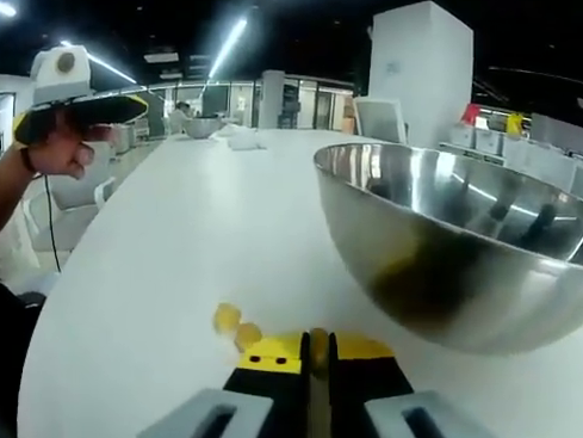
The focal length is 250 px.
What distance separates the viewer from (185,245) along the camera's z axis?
0.210 m

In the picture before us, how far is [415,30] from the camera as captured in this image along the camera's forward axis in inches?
85.27

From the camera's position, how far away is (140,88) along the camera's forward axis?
541.9 centimetres

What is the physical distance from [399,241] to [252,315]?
0.106 meters

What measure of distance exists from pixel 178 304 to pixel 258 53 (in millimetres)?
6303

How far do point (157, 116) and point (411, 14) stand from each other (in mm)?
6408

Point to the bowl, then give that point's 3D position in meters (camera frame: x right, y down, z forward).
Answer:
(470, 253), at (0.040, 0.008, 0.046)

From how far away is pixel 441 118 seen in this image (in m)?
2.458

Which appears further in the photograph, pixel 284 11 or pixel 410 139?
pixel 284 11

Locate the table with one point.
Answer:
(167, 271)

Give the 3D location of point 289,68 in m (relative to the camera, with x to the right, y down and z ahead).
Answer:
(-0.153, -3.696, 5.428)

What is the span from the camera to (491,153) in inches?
70.39

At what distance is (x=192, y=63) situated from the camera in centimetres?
555.3

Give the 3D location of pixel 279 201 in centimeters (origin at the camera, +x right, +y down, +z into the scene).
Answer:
(-1.5, -2.3, 32.0)

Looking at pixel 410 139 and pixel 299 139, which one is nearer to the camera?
pixel 299 139

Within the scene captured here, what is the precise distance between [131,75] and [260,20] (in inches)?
171.90

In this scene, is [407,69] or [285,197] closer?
[285,197]

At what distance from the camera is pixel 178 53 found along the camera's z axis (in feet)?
15.398

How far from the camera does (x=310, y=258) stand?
19.8 cm
